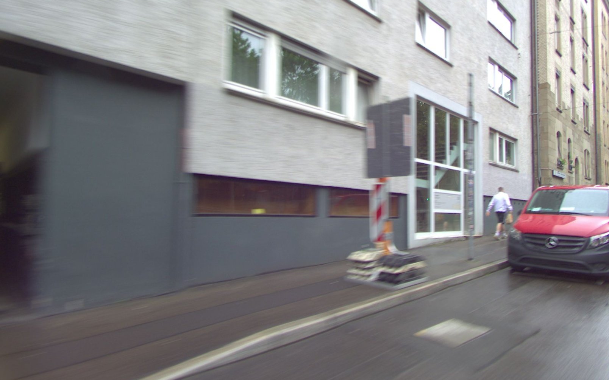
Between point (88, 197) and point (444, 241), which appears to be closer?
point (88, 197)

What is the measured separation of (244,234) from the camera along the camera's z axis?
666cm

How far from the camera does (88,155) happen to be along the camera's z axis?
5062mm

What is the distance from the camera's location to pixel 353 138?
8722mm

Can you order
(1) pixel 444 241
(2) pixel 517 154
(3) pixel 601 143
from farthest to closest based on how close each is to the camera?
(3) pixel 601 143, (2) pixel 517 154, (1) pixel 444 241

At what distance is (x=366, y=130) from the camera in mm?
6706

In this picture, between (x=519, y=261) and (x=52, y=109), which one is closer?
(x=52, y=109)

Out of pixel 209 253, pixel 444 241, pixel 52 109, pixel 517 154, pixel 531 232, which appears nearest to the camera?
pixel 52 109

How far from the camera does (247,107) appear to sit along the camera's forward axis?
6792 mm

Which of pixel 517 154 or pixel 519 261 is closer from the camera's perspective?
pixel 519 261

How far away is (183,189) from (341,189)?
3741mm

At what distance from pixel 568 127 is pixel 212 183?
23.8m

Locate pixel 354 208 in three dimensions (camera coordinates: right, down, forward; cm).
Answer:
(125, 46, 940)

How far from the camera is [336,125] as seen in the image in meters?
8.34

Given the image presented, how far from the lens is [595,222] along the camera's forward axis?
6.67m

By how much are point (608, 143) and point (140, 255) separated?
1537 inches

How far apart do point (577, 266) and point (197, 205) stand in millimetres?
6893

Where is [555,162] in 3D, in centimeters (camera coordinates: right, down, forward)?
(1388, -145, 2015)

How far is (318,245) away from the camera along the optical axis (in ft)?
25.8

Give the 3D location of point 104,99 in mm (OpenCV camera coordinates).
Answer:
(-2677, -1172, 5192)

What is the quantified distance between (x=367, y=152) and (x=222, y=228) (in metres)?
2.81

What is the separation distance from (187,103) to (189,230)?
1.91 metres

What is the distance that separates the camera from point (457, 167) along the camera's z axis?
12410 mm
